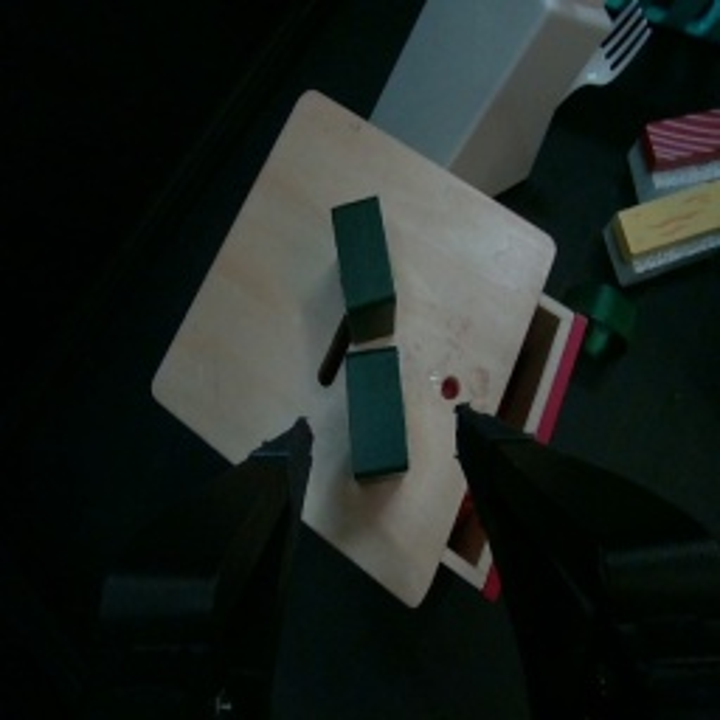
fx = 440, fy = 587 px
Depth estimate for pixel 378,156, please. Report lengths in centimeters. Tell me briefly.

Approximately 22.8 cm.

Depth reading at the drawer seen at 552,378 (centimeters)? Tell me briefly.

20.9 cm, roughly.

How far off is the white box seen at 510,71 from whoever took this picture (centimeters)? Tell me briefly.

Looks like 23.7 cm.

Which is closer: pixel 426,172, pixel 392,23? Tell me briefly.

It looks like pixel 426,172 is nearer.

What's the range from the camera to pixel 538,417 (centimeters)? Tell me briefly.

Pixel 538,417 sits about 20.6 cm away.

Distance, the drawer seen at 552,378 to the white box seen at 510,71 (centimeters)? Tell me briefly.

Close to 12.8 cm.

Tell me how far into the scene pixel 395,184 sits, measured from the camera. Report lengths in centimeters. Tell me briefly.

Approximately 22.4 cm.

